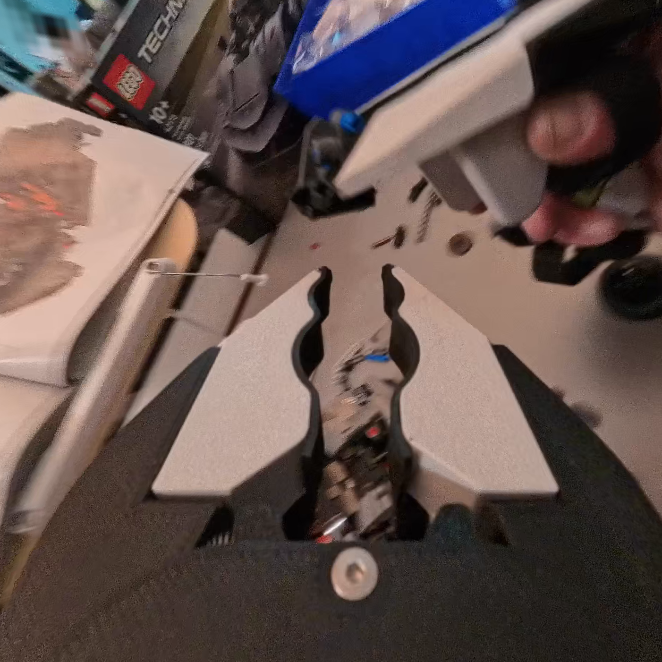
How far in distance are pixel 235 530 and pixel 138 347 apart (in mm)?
295

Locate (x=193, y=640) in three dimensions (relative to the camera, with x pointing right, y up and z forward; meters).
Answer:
(-0.015, -0.035, 0.047)

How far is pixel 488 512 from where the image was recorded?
0.062 meters

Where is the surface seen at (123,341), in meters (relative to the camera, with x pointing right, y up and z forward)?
(-0.155, -0.007, 0.301)

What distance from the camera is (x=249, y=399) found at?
0.268 ft

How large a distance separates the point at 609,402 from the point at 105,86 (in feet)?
1.716

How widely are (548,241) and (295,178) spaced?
44.4cm

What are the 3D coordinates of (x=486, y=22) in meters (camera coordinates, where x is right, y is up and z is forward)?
(0.153, 0.304, 0.346)

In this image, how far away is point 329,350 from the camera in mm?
404

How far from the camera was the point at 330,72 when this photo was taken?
1.461 ft

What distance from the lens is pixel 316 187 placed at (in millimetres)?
124

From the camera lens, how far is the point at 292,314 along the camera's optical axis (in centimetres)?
10.7

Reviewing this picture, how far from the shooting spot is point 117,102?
39.8 centimetres

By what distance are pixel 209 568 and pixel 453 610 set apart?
0.031m

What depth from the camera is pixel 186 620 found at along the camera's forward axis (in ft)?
0.160

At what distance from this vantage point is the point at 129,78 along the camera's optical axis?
1.319ft
